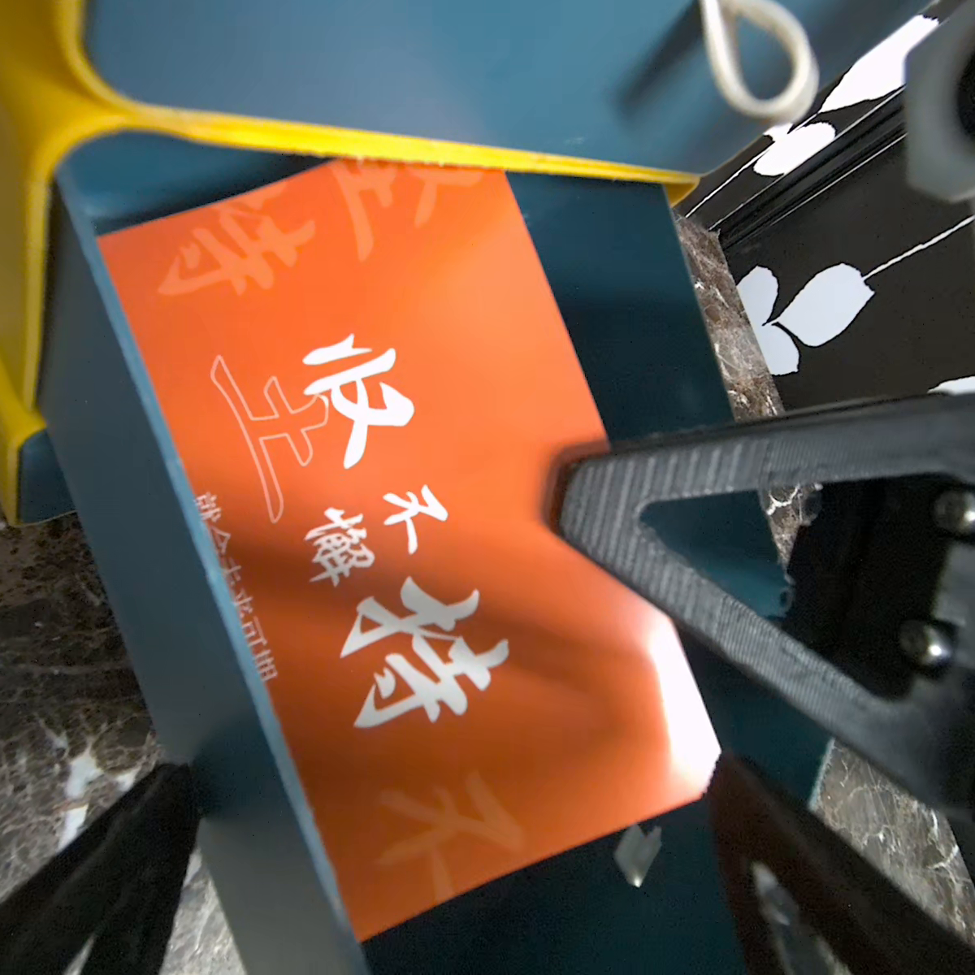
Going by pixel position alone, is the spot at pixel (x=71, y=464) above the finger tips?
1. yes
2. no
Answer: 1
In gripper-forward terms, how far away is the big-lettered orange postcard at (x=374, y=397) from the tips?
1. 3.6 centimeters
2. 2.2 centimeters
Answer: 1
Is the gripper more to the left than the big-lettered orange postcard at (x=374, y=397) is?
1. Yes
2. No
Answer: 2
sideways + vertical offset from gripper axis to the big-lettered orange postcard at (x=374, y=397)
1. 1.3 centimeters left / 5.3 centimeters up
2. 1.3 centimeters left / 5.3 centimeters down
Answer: 1
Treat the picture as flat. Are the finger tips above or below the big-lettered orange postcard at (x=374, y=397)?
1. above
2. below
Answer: 2
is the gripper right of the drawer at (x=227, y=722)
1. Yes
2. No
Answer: 1
